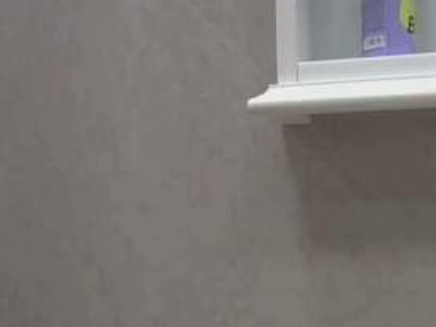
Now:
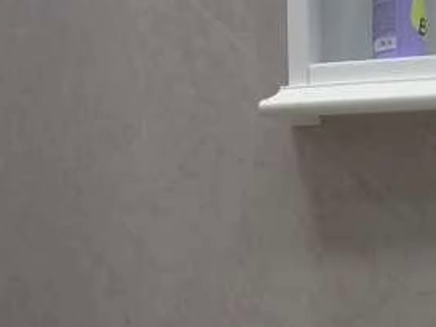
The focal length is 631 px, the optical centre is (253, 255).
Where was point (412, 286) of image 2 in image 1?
[403, 285]
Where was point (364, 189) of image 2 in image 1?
[355, 188]
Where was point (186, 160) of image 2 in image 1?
[175, 159]
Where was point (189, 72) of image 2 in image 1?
[178, 71]
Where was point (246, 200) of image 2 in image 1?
[236, 199]
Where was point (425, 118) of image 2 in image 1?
[416, 117]
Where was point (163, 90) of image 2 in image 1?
[153, 89]
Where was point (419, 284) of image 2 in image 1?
[410, 284]
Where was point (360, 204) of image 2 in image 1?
[350, 204]
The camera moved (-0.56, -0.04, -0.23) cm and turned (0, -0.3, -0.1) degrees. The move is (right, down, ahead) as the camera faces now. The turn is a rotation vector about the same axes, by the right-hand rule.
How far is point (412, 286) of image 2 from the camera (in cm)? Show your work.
Match in image 1: (403, 285)
Lens distortion: small
Without the rotation = (403, 285) rotated by (0, 0.3, 0.1) degrees = (406, 285)
Shift in x = 406 - 412 = -6 px, too small to triangulate
Depth by eye ≈ 61.6 cm
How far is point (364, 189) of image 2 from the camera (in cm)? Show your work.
Match in image 1: (355, 188)
Lens distortion: small
Without the rotation = (355, 188) rotated by (0, 0.3, 0.1) degrees = (359, 188)
Shift in x = 359 - 364 = -5 px, too small to triangulate
Depth by eye ≈ 61.3 cm
